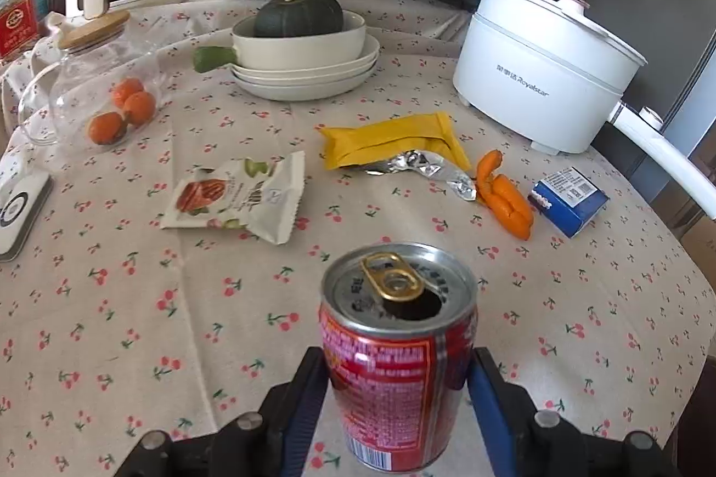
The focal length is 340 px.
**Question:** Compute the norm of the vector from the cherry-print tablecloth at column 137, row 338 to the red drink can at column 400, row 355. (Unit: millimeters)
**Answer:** around 170 millimeters

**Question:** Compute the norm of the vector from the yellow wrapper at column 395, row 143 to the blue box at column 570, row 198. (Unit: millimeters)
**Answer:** around 168 millimeters

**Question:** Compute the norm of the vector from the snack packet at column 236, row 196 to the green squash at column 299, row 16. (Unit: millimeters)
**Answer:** around 205 millimeters

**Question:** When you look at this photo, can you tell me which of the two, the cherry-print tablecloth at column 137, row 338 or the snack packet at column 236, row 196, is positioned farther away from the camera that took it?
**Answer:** the snack packet

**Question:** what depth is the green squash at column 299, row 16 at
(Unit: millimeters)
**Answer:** around 260 millimeters

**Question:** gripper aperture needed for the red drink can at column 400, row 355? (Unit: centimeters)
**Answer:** around 4.5 centimeters

